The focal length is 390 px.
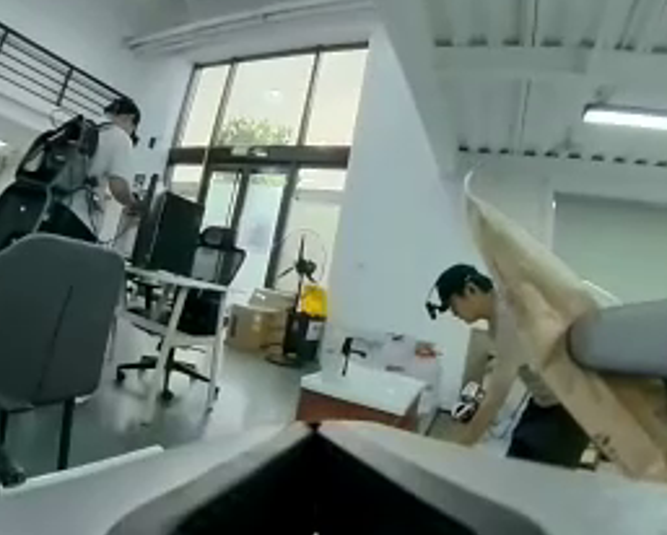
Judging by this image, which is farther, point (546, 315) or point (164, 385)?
point (164, 385)

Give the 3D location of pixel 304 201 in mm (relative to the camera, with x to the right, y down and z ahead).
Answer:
(-373, -875, 5094)

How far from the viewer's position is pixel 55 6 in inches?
168.22

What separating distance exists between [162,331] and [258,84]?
4684 mm

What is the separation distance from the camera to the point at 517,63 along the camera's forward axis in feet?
7.24

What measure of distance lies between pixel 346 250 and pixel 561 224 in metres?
2.38

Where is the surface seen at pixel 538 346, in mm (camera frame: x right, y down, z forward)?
(95, 38, 173)

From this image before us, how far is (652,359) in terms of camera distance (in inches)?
4.92

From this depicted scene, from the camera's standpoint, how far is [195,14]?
5.22m

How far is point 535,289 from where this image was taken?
0.18 m

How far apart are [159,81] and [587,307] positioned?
23.531 feet

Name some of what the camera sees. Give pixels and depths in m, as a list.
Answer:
- packet (611,416): 0.140 m

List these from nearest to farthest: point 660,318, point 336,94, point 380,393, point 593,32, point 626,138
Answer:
1. point 660,318
2. point 380,393
3. point 593,32
4. point 626,138
5. point 336,94

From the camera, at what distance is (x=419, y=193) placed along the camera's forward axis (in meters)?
4.27

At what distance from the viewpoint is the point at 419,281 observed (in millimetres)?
4170

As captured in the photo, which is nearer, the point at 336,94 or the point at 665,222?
the point at 665,222

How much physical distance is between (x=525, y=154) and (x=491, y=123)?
2.757 feet

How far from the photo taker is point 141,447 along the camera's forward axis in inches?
61.20
